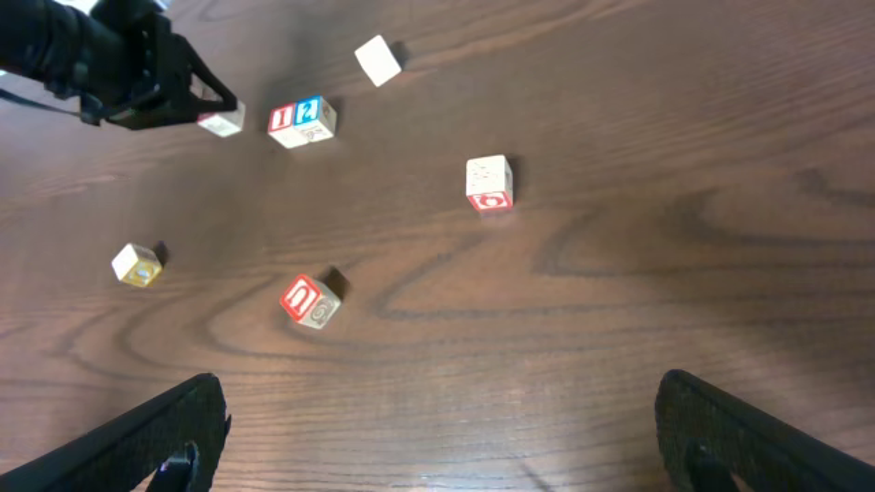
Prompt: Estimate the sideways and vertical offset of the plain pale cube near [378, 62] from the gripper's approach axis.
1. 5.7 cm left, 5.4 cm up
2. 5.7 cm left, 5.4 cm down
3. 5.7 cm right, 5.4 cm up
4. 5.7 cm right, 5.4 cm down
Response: 1

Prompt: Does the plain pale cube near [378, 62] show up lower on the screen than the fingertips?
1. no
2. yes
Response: 1

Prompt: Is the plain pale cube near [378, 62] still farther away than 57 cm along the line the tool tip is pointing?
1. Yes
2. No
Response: 2

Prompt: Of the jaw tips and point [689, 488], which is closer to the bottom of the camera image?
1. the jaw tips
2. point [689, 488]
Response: 2

